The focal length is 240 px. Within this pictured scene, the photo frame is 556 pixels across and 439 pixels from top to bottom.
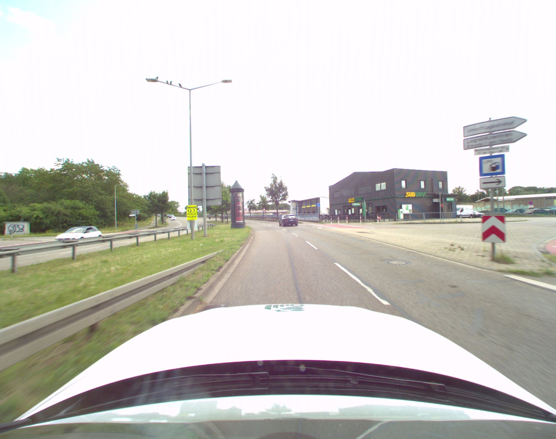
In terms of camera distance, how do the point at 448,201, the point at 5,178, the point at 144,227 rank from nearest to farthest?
the point at 448,201
the point at 144,227
the point at 5,178

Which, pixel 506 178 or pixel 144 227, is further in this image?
pixel 144 227

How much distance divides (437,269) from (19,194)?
73903 mm

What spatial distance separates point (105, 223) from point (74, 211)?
11.5 metres

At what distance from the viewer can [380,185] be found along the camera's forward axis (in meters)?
36.5

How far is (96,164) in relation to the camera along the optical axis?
2172 inches

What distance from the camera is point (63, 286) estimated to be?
5.78 meters

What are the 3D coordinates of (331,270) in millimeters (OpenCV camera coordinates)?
(1449, 1345, 6606)

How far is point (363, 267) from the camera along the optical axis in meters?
6.70

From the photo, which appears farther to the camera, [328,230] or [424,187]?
[424,187]

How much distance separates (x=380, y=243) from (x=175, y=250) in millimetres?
9349

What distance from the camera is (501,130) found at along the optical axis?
6689mm

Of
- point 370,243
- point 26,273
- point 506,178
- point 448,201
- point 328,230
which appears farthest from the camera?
point 448,201

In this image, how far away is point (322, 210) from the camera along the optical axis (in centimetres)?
6284

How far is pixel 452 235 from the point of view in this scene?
558 inches

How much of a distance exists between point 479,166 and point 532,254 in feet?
11.3

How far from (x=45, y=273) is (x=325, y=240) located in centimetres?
1141

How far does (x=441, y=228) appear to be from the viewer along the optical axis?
1986 centimetres

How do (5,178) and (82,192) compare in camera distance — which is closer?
(82,192)

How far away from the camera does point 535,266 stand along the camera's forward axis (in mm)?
5960

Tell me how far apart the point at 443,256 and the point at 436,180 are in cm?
3456

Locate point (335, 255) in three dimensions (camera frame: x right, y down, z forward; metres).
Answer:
(2.03, 1.27, 8.61)

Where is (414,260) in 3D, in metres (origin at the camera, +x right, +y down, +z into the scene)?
(4.15, 1.22, 7.42)
